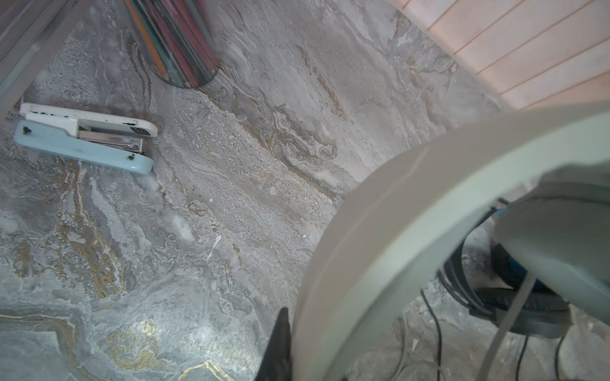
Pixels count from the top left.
how far away is point (x=272, y=50) from point (x=488, y=237)
Measure in centimetres.
Answer: 48.2
How far does point (x=311, y=52) sit from point (x=242, y=343)? Measure in centimetres.
Answer: 37.9
How far back from the lens is point (x=495, y=331)? Measure in centimetres.
Answer: 38.1
Which one is closer up, point (x=501, y=133) or point (x=95, y=362)?
Answer: point (x=501, y=133)
